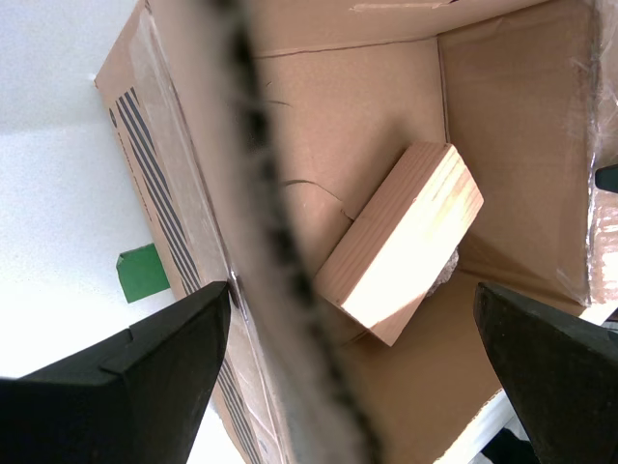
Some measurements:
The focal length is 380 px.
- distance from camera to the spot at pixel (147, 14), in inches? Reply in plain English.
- Maybe 3.2 inches.
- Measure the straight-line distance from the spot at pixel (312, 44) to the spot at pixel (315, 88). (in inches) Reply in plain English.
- roughly 1.0 inches
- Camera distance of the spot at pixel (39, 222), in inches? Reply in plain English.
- That's 6.5 inches.
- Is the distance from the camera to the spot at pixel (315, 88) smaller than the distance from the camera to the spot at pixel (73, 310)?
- no
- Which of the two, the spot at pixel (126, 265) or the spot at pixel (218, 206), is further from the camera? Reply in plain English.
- The spot at pixel (126, 265), I'd say.
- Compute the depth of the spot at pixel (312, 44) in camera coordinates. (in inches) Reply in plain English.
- Roughly 8.0 inches.
